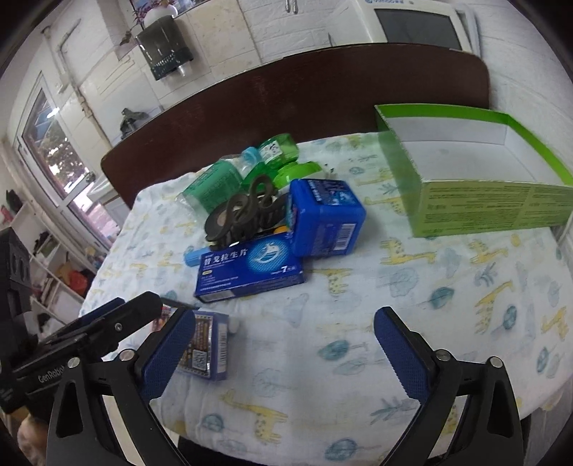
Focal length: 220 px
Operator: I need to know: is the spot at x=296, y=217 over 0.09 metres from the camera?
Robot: yes
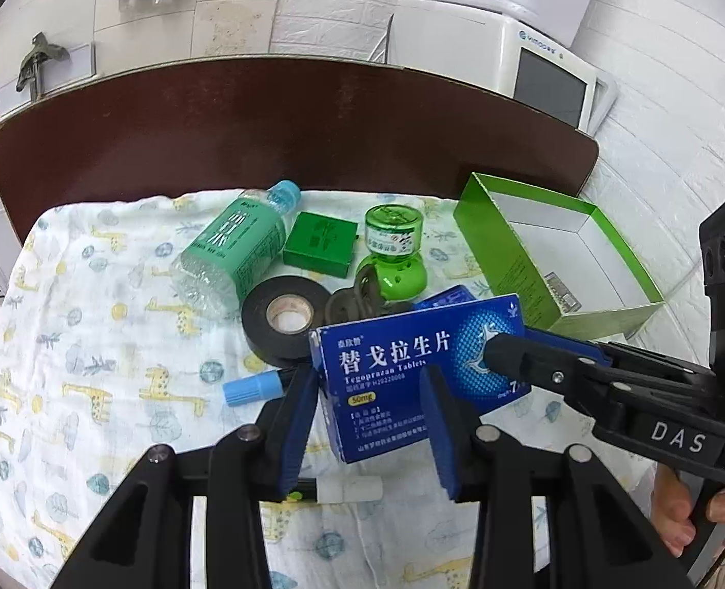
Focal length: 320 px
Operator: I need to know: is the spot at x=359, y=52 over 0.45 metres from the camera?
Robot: yes
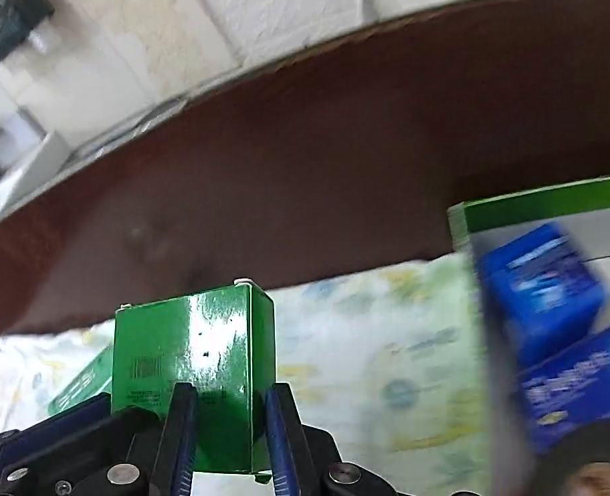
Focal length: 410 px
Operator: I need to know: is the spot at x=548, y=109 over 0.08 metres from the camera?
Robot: yes
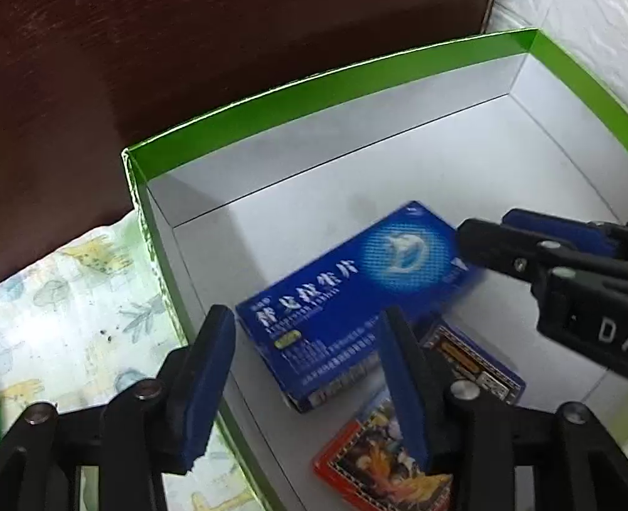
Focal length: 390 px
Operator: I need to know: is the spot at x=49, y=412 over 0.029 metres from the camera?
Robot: yes
